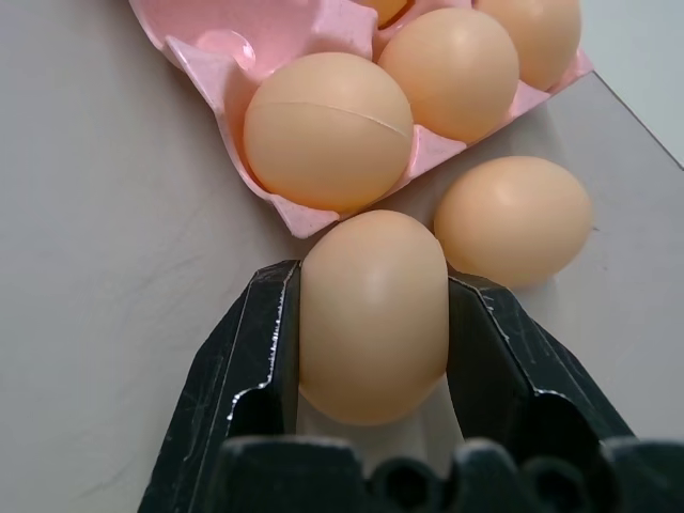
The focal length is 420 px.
Is the loose egg @ [372, 315] or pixel [153, 219] the nearer one?
The loose egg @ [372, 315].
Along the viewing direction, how far away is pixel [386, 241]? Round it. Spell it out.
Four inches.
